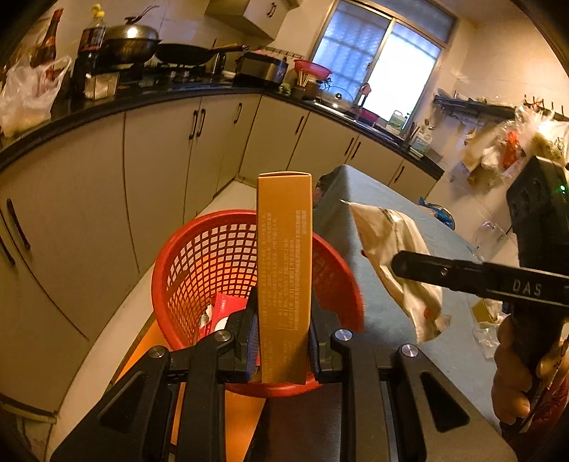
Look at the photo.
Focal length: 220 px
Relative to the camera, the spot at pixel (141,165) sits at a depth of 55.0 centimetres.
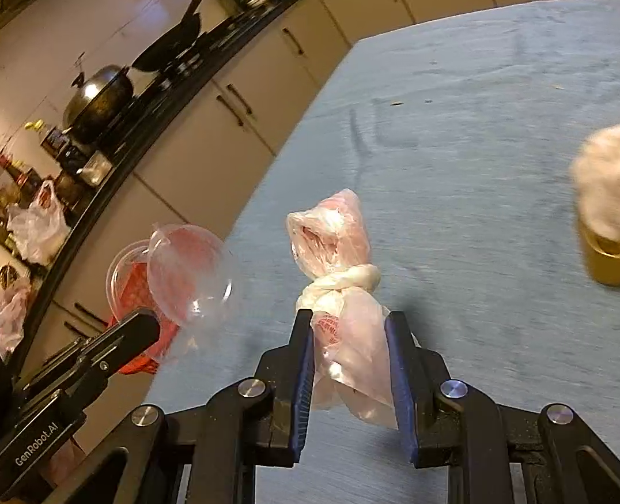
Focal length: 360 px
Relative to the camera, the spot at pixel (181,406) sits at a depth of 26.3 centimetres.
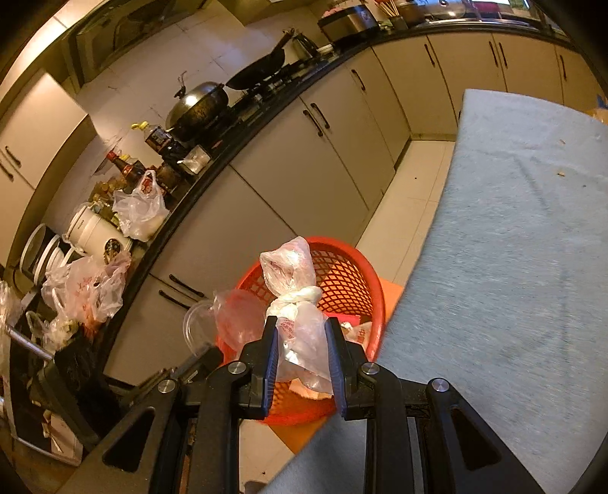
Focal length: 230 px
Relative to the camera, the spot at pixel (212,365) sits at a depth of 16.6 centimetres.
